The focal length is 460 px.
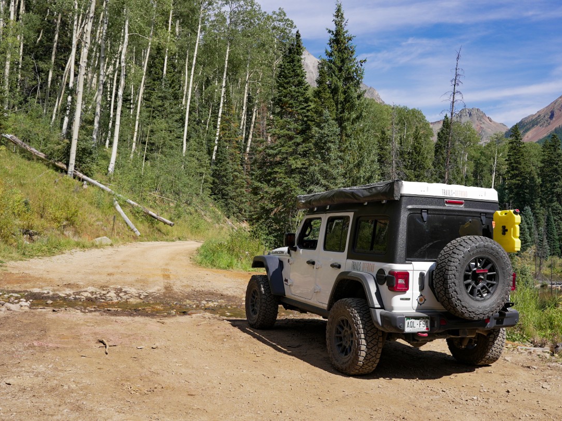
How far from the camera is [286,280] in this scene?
778cm

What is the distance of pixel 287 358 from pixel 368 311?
1533mm

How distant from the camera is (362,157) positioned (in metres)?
26.6

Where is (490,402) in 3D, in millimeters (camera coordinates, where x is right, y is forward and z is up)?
(2241, 4883, -2052)

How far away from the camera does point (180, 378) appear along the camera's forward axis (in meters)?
5.18

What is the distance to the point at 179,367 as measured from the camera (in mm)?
5549

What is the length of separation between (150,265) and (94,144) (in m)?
15.3

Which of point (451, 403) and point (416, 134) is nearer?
point (451, 403)

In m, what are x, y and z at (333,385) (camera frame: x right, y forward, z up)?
(0.60, 5.22, -2.00)

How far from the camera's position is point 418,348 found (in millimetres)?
7434

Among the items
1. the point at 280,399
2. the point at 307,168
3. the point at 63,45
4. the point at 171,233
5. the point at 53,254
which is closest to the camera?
the point at 280,399

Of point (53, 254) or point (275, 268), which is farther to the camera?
point (53, 254)

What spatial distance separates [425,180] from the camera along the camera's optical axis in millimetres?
57189

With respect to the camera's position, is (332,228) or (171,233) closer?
(332,228)

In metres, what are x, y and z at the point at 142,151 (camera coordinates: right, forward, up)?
(-12.99, 43.08, 5.59)

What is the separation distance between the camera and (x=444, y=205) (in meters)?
5.67

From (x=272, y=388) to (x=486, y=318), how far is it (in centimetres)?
259

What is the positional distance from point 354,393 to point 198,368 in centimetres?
192

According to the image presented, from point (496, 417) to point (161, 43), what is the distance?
31664mm

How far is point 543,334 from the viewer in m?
8.12

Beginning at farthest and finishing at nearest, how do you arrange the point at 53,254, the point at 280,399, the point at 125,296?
the point at 53,254 → the point at 125,296 → the point at 280,399

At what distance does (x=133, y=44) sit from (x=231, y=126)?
1372 centimetres

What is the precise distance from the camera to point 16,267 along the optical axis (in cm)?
1250
